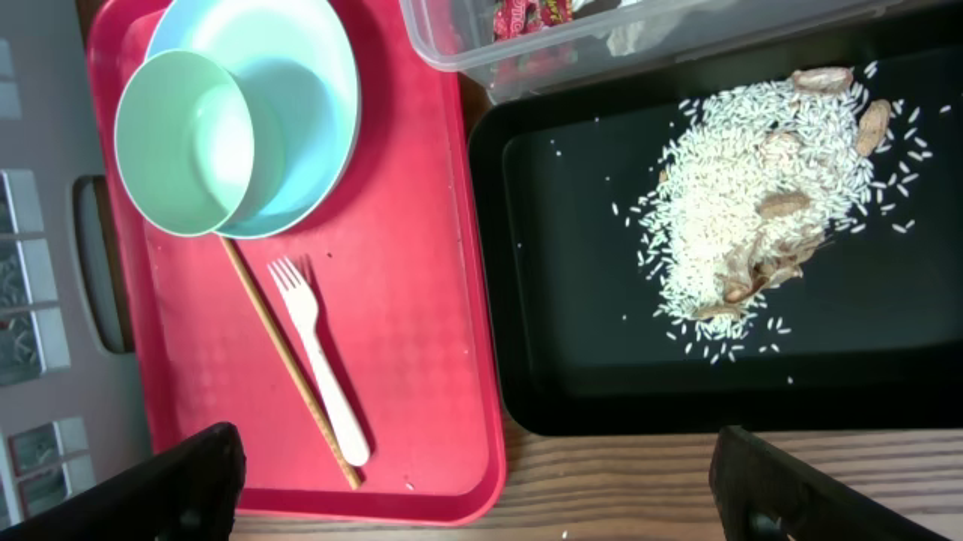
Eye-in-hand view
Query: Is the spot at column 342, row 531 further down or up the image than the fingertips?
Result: down
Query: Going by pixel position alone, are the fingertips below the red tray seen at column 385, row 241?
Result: yes
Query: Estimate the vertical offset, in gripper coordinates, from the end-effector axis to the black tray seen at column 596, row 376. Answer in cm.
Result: down 11.3 cm
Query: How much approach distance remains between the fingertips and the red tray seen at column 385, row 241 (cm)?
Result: approx. 23.7 cm
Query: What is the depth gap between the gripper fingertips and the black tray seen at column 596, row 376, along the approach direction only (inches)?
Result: approx. 6.8 in
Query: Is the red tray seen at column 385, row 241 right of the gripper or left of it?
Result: left
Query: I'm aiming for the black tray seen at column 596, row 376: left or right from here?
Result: right
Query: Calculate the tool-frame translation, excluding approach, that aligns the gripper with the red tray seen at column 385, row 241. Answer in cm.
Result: left 6.3 cm, then down 4.9 cm
